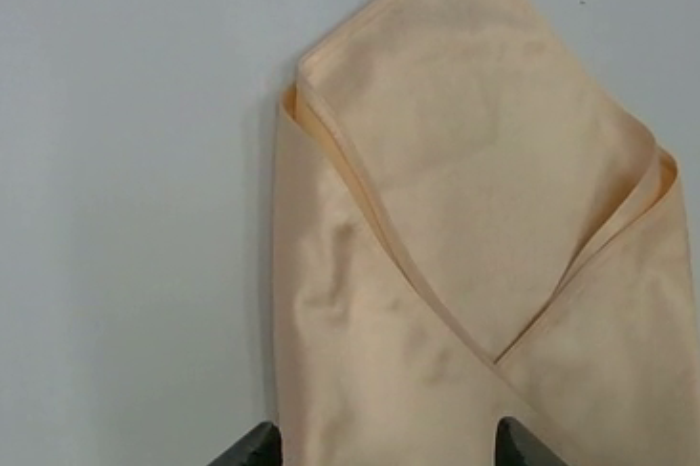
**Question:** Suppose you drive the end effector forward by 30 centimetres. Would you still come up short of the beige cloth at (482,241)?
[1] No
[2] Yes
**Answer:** 1

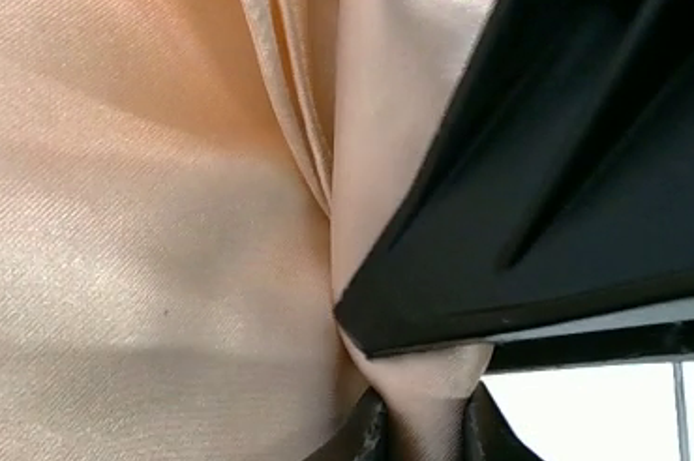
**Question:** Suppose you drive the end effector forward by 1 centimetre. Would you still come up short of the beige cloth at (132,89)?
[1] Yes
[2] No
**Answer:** 1

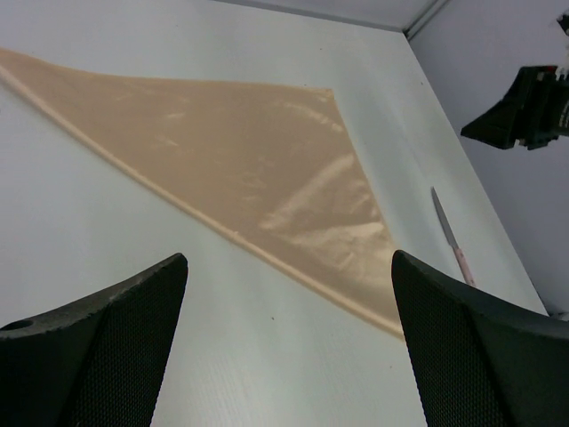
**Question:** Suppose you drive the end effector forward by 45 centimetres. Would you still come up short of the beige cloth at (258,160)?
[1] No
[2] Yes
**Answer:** 1

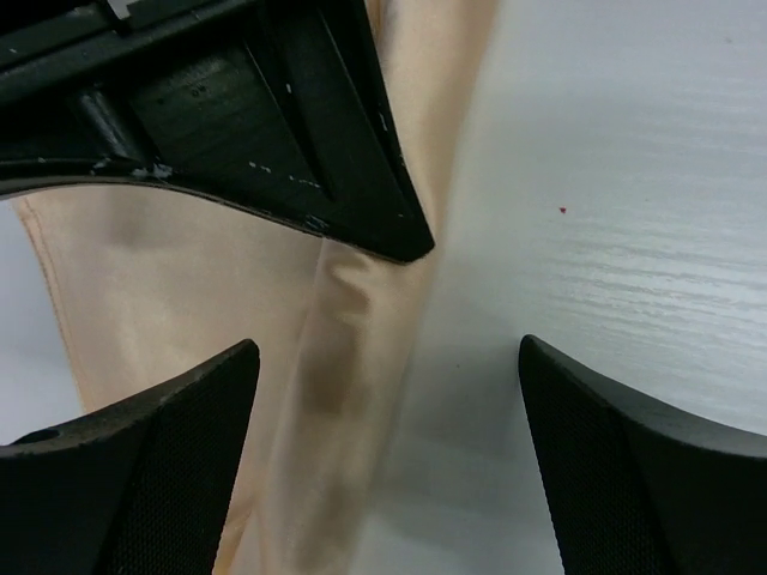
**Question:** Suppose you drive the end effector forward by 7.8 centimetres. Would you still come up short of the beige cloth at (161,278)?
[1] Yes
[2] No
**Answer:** 2

